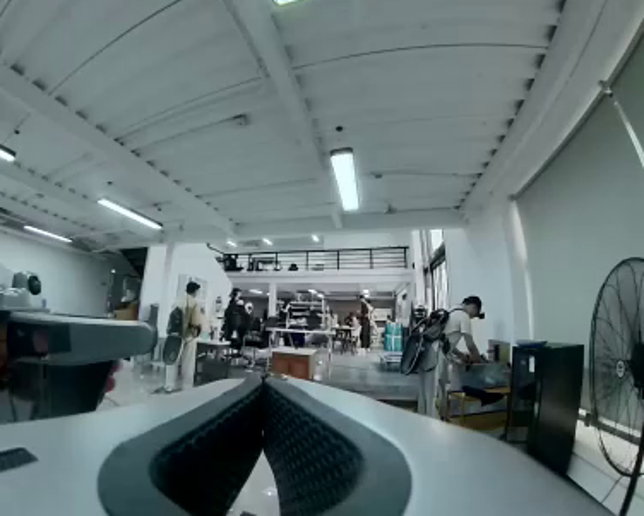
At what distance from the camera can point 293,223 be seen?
4.419 m

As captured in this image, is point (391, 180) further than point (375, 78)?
Yes

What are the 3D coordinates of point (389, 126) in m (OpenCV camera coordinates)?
(0.653, -1.186, 2.219)

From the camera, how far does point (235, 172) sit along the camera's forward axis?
287.2 cm

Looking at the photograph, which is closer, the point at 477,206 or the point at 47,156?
the point at 47,156

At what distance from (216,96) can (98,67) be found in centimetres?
96.8

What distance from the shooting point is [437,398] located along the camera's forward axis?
8.183 ft

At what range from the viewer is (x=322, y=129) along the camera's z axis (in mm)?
2227

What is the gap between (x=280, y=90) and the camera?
151.7 centimetres

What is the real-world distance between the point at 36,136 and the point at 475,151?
4798 mm

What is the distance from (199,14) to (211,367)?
4.857m

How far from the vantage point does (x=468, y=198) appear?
11.818 ft

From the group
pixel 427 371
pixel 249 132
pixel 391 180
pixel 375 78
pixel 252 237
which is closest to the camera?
pixel 375 78

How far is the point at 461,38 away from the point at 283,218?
3.583m

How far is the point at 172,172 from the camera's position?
8.918 feet

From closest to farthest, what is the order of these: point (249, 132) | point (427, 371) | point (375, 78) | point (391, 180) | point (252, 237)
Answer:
1. point (375, 78)
2. point (249, 132)
3. point (427, 371)
4. point (391, 180)
5. point (252, 237)

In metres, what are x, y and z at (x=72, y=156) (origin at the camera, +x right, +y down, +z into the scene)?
(-2.904, -1.219, 2.032)

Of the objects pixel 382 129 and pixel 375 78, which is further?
pixel 382 129

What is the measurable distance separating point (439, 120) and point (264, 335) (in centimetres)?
410.2

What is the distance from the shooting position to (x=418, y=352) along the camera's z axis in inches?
104.53

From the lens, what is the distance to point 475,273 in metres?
3.697

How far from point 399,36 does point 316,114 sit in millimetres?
911

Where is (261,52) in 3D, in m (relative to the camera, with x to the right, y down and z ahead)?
(-0.300, -1.197, 1.215)
